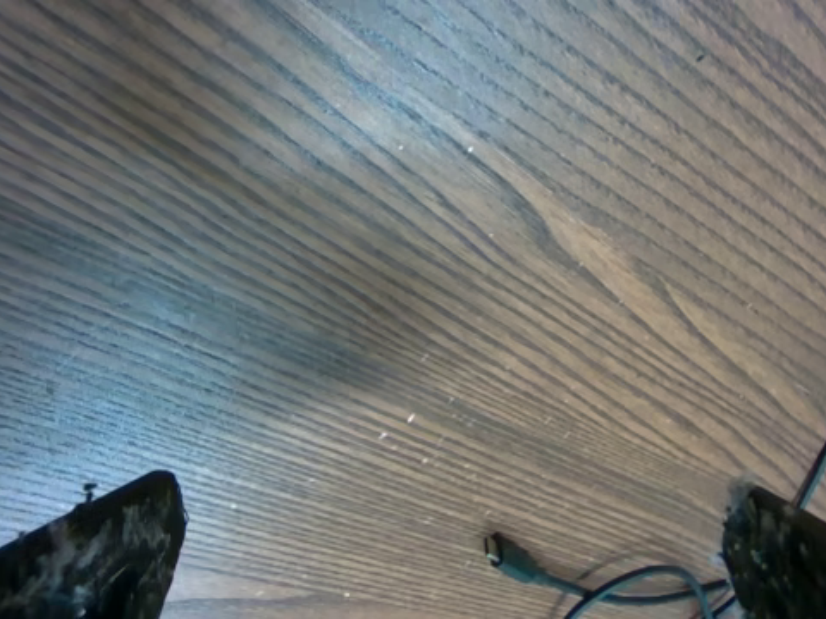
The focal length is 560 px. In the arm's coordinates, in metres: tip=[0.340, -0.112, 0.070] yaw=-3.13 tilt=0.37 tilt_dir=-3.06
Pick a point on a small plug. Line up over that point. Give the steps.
Small plug: pixel (506, 556)
Going straight down, the gripper lands at: (359, 317)
Gap right in the picture ≈ 0.054 m
Gap up in the picture ≈ -0.118 m
Picture right, in the arm's axes = (cos(yaw), sin(yaw)) = (cos(-3.13), sin(-3.13)) = (-1.000, -0.012)
Picture up, in the arm's axes = (-sin(yaw), cos(yaw)) = (0.012, -1.000)
Move = gap right × picture right + gap up × picture up = 0.054 × (-1.000, -0.012) + (-0.118) × (0.012, -1.000) = (-0.055, 0.117) m
Goal = tip + move = (0.340, -0.112) + (-0.055, 0.117) = (0.285, 0.005) m
Length of the move = √((-0.055)² + 0.117²) = 0.129 m
Lined up to begin with (within 0.02 m)? 0.129 ≥ 0.02, so no
